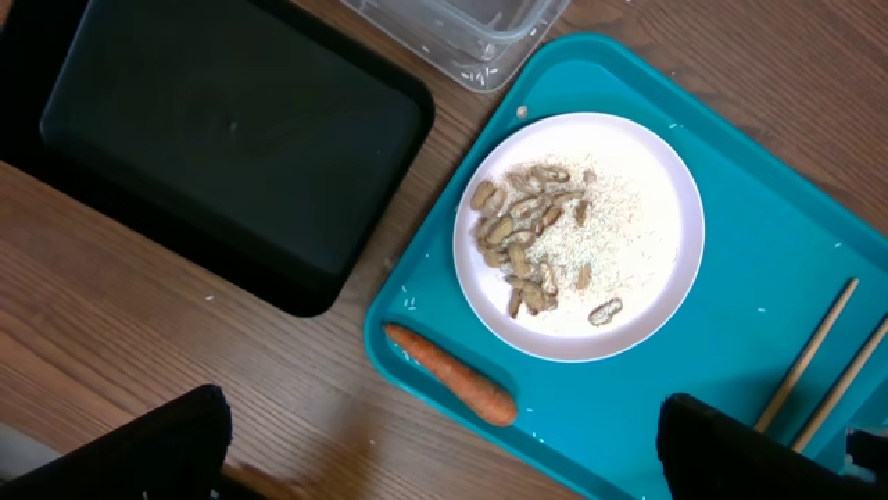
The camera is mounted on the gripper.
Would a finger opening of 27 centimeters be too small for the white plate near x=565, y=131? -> no
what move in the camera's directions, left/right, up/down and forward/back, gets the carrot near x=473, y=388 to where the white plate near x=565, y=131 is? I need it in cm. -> 6.6 centimeters to the right, 19.4 centimeters up, 1.9 centimeters back
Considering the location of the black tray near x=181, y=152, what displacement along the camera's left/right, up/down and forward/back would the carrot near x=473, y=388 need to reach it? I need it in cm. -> 22.2 centimeters to the left, 18.1 centimeters up, 1.3 centimeters back
